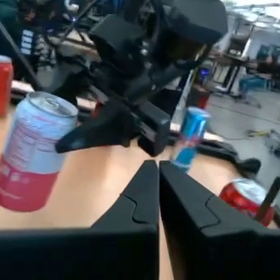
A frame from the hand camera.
Longest visible extent of the held can at (x=31, y=150)? (in centimetres) -> 12.8 centimeters
Is the width of the held can at (x=31, y=150) above 3 centimeters? -> Yes
